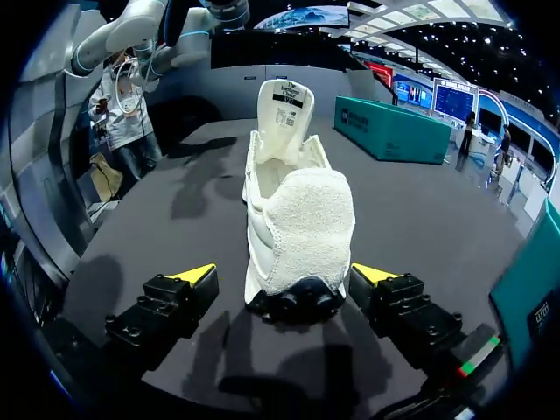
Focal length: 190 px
Guess how far the spot at pixel (148,307) is from the lens.
About 50 mm.

Guess how far the spot at pixel (157,227) is from the lens.
About 231 mm.

Guess how far the spot at pixel (376,70) is from the lens.
About 4435 mm.

Guess how far the spot at pixel (262,155) is from the lens.
About 205 mm.

